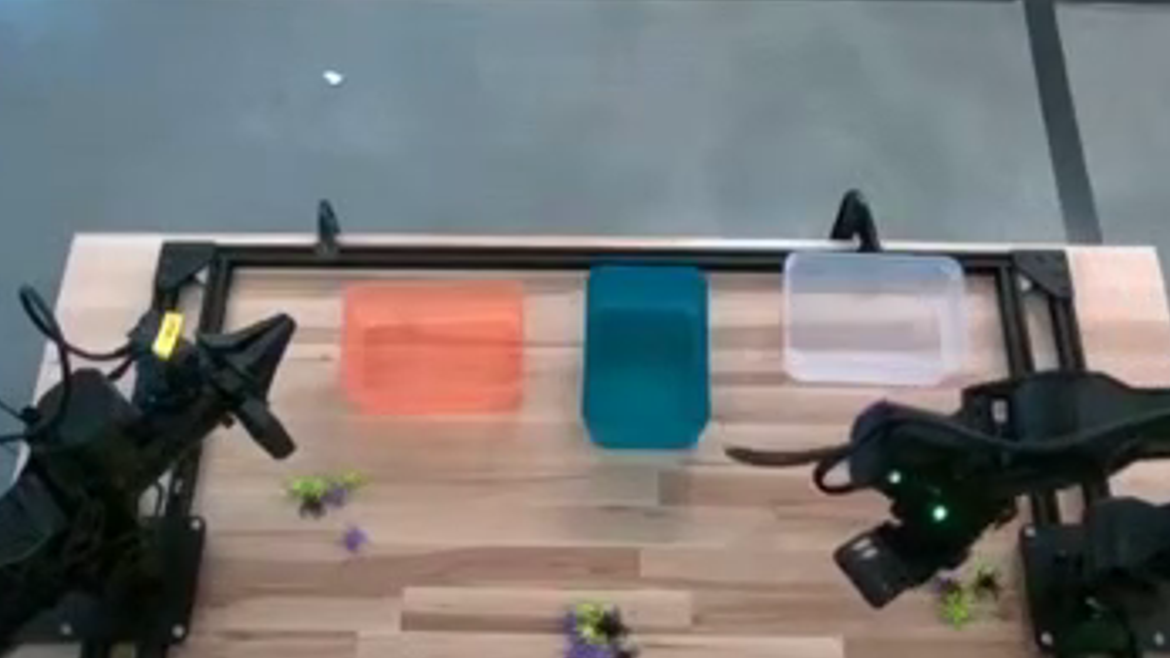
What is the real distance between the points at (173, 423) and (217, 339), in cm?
8.8
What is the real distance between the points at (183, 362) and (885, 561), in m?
0.573
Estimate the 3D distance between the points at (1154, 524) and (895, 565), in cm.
23.7
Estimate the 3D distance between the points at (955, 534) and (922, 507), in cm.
3.2
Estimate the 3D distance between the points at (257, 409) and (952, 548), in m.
0.569
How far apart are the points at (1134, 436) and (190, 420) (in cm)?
71.7
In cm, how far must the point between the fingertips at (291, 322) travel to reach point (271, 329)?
2.0
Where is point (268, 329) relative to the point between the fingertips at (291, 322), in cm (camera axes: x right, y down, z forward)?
-1.7, 0.7, -1.3
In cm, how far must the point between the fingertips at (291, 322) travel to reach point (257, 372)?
5.5
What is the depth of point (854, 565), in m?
0.827
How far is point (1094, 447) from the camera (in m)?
0.701
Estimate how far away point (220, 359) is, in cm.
93.7
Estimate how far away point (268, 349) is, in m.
0.933
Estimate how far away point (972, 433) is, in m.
0.759
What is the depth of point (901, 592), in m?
0.825
